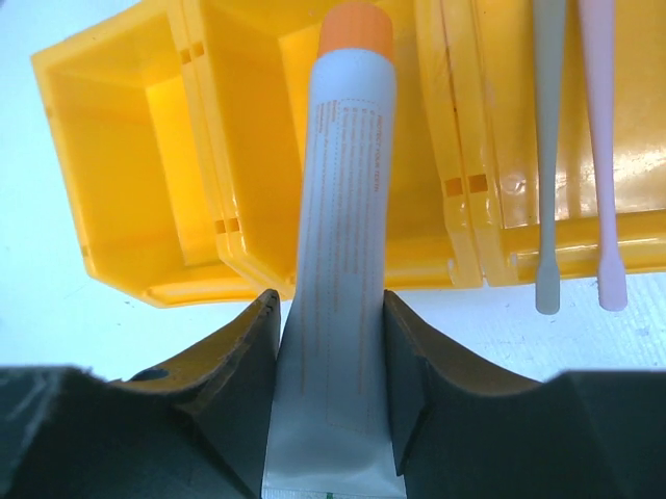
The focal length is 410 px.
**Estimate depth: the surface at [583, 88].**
19.7 centimetres

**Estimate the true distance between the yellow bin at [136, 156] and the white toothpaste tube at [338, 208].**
23.3 centimetres

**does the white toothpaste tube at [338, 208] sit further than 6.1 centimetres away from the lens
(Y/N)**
Y

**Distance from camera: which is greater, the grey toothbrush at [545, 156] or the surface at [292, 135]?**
the surface at [292, 135]

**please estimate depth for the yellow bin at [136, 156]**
29.5 centimetres

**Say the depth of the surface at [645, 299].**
21.2 centimetres

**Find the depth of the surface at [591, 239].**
17.7 centimetres

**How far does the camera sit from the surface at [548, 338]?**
23.4 centimetres

